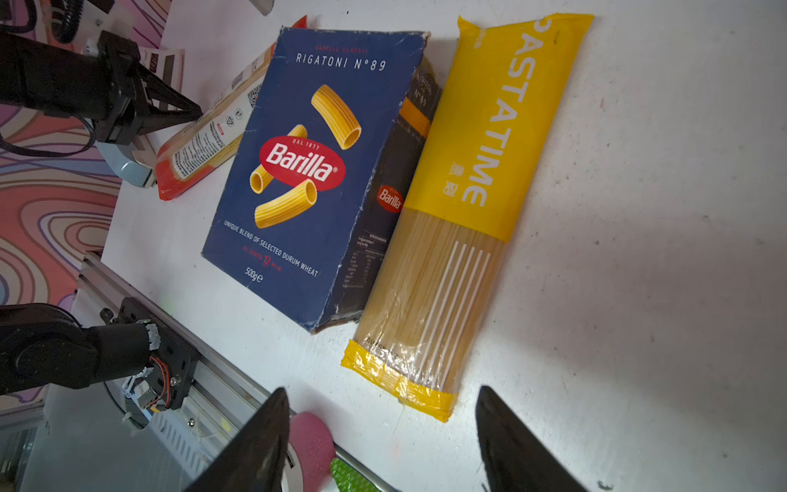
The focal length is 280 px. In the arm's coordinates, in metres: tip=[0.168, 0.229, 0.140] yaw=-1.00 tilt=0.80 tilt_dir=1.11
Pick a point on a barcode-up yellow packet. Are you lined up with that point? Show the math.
Barcode-up yellow packet: pixel (408, 349)
Going straight down, the gripper lands at: (448, 352)
Offset right in the image: about -0.027 m
Offset up in the image: about 0.001 m
Image right, in the arm's axes = (cos(yaw), sin(yaw)) = (cos(-1.00), sin(-1.00)) = (0.540, -0.841)
Image up, in the arm's axes = (-sin(yaw), cos(yaw)) = (0.841, 0.540)
Move = offset right * image right + offset up * image up = -0.027 * (0.540, -0.841) + 0.001 * (0.841, 0.540) = (-0.014, 0.023) m
New position = tip + move = (0.168, 0.229) + (-0.014, 0.023) = (0.154, 0.252) m
Length of the move = sqrt((-0.014)^2 + 0.023^2) = 0.027 m
Lined up (within 0.02 m)? 0.027 >= 0.02, so no
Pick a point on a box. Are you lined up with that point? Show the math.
Box: pixel (337, 128)
Going straight down, the gripper lands at: (448, 352)
Offset right in the image: about -0.060 m
Offset up in the image: about 0.147 m
Image right, in the arm's axes = (cos(yaw), sin(yaw)) = (cos(-1.00), sin(-1.00)) = (0.540, -0.841)
Image up, in the arm's axes = (-sin(yaw), cos(yaw)) = (0.841, 0.540)
Move = offset right * image right + offset up * image up = -0.060 * (0.540, -0.841) + 0.147 * (0.841, 0.540) = (0.091, 0.130) m
New position = tip + move = (0.168, 0.229) + (0.091, 0.130) = (0.259, 0.359) m
Length of the move = sqrt(0.091^2 + 0.130^2) = 0.159 m
Lined up (within 0.02 m)? 0.159 >= 0.02, so no
